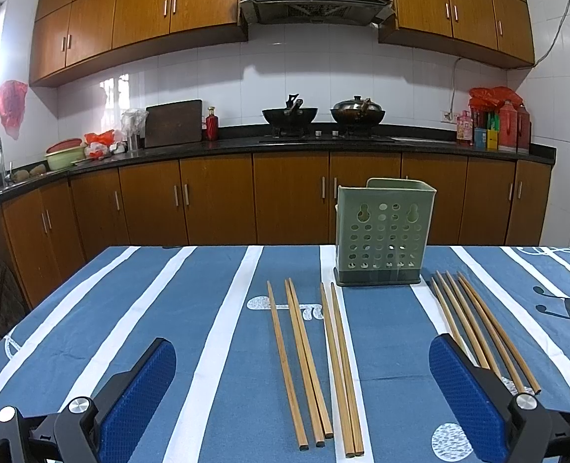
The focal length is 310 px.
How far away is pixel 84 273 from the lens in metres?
0.48

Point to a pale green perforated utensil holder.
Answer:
(381, 239)

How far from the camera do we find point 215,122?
1.92 metres

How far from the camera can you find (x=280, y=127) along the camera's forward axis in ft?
5.52

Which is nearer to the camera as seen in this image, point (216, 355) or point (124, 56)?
point (216, 355)

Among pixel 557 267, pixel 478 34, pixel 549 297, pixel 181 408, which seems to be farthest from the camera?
pixel 478 34

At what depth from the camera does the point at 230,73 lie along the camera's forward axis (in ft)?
6.14

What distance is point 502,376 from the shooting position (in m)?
0.23

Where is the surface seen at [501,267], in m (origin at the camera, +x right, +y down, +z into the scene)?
(0.399, 0.061, 0.461)

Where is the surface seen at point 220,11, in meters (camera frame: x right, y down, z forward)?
(-0.386, -1.270, 1.405)

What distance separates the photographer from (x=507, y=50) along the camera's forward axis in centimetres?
139.6

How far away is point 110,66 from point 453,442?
101.88 inches

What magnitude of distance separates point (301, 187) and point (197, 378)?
4.408 ft

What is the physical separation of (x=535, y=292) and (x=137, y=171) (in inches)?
67.55

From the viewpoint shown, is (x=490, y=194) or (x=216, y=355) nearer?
(x=216, y=355)

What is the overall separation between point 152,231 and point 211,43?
1.30 meters

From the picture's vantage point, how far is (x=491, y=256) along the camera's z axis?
19.98 inches

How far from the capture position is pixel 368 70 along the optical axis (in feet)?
6.07
